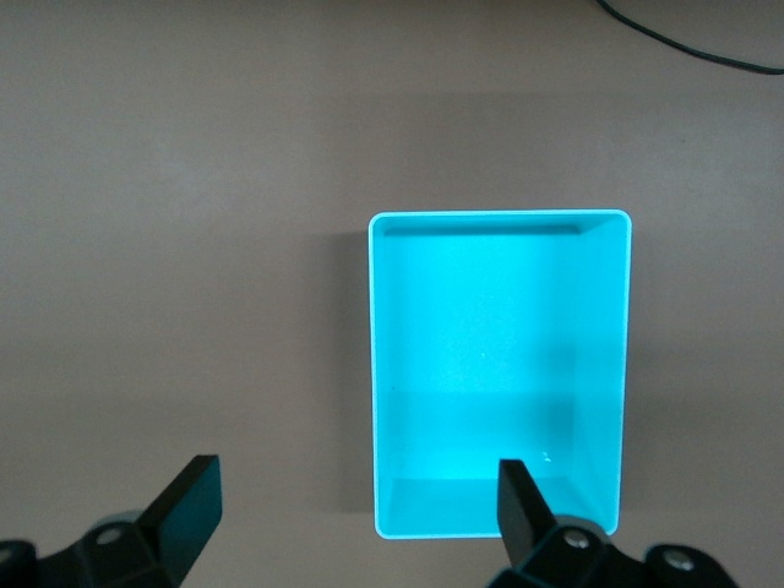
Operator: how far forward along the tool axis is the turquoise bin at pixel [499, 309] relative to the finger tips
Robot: 37.8 centimeters
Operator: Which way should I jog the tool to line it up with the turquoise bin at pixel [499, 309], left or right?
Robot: right
